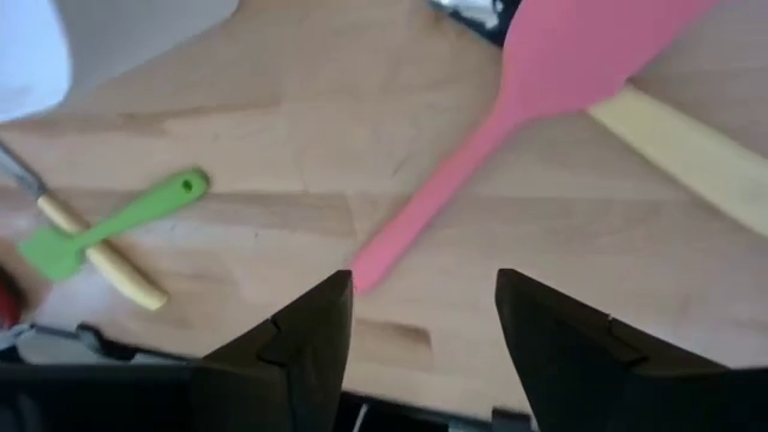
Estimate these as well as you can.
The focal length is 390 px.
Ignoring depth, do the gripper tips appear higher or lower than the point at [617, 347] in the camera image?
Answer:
higher
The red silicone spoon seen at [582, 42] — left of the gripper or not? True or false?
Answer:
false
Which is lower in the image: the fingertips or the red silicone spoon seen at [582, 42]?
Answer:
the fingertips
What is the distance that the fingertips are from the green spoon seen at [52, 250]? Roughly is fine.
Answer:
34cm
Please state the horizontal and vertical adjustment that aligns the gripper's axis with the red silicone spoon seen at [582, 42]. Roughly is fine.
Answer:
right by 5cm and up by 6cm
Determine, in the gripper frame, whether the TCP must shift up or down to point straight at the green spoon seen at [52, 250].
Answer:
down
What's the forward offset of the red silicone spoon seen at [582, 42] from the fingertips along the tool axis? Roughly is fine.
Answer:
3cm
